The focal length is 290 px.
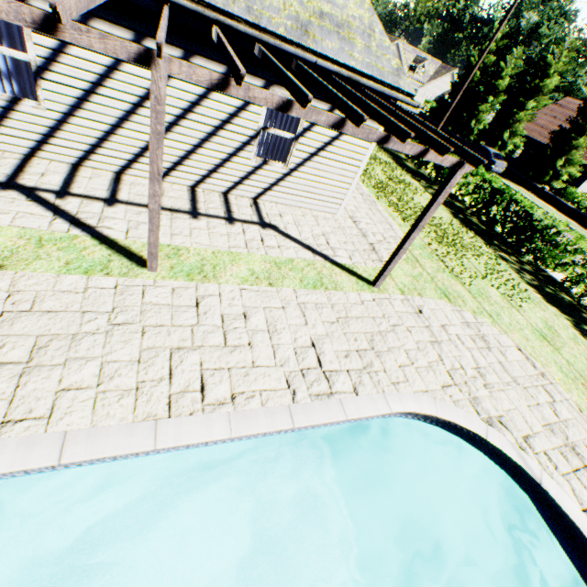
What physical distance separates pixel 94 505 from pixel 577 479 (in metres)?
7.74

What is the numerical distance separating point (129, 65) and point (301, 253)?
15.8 feet

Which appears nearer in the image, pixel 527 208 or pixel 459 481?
pixel 459 481

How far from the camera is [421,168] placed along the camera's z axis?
58.3 feet

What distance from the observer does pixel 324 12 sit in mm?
5914

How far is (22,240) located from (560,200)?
33.5 metres

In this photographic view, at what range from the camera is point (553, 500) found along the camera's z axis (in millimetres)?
4477

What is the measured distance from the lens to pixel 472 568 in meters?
5.70

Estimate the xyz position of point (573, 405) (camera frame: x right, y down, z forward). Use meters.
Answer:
(6.06, 2.43, 6.35)

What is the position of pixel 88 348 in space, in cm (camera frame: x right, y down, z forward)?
(-261, 69, 373)

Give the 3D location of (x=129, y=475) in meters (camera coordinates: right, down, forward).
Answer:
(-2.11, 2.35, 3.79)

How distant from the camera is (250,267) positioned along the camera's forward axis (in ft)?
19.5

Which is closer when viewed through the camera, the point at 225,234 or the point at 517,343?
the point at 225,234

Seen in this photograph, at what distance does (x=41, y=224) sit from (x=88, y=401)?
3.41 meters

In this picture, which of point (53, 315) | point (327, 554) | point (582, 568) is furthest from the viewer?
point (327, 554)

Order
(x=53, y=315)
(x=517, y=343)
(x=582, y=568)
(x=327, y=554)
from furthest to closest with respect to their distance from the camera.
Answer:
(x=517, y=343), (x=327, y=554), (x=582, y=568), (x=53, y=315)

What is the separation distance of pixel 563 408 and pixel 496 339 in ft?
5.84

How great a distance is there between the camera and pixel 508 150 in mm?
30734

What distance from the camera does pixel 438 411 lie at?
4.90 meters

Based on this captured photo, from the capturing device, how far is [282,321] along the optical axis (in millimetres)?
5191

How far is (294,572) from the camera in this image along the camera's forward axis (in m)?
5.08

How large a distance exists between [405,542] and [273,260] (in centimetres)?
652

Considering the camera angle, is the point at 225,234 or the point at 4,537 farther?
the point at 225,234
